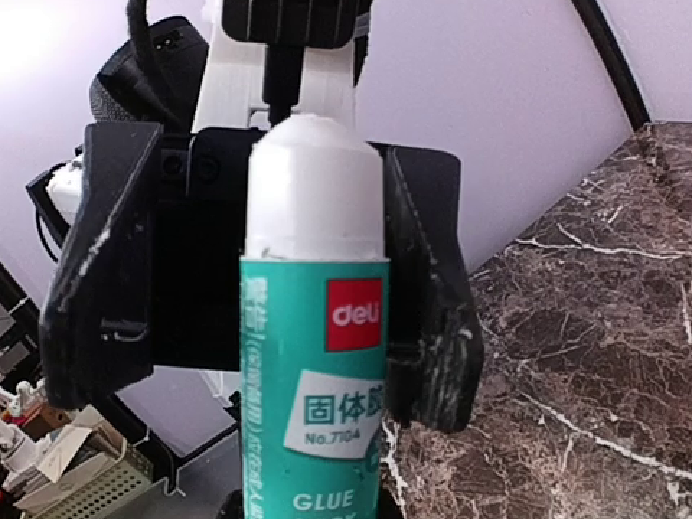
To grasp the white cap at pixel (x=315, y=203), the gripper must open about 2.0cm.
